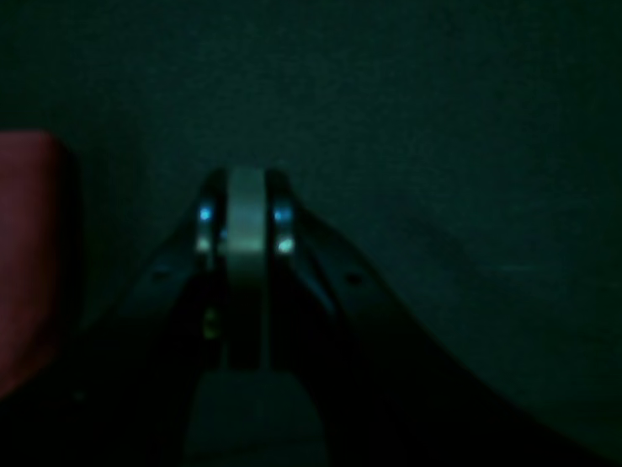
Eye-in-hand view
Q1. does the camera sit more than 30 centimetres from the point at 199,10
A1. no

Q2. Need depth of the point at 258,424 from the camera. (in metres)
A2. 0.201 metres

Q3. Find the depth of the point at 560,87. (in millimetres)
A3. 206 millimetres

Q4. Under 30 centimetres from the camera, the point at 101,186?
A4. yes

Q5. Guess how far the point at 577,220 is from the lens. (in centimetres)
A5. 21.1 centimetres

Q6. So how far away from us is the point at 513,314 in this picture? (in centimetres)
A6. 21.1 centimetres

